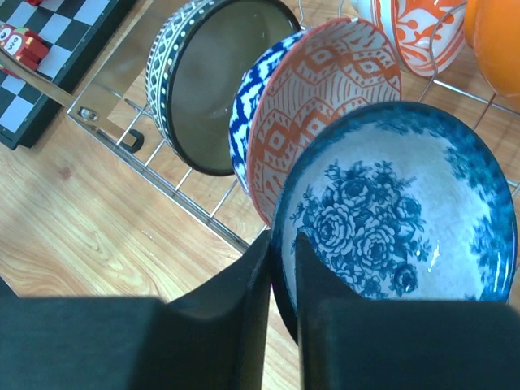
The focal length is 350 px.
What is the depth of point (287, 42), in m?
0.151
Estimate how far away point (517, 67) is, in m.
0.164
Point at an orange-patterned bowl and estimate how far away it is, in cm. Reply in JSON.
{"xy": [336, 73], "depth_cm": 21.4}
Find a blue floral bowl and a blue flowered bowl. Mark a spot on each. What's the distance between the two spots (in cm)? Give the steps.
Blue floral bowl: at (396, 199), depth ≈ 14.4 cm
Blue flowered bowl: at (257, 76), depth ≈ 15.0 cm
Offset in the image plane ≈ 7.8 cm
Depth offset = 15.0 - 14.4 = 0.6 cm
Distance = sqrt(offset in the image plane^2 + depth offset^2) = sqrt(7.8^2 + 0.6^2) = 7.8 cm
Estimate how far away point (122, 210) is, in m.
0.322
